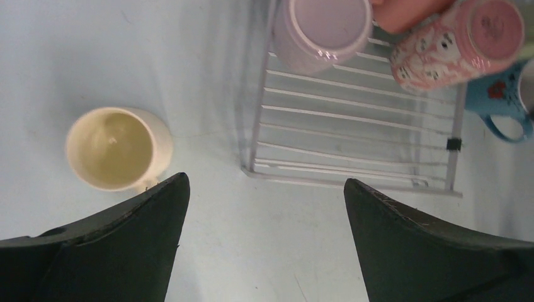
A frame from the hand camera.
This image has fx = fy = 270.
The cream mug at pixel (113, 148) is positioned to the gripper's left.
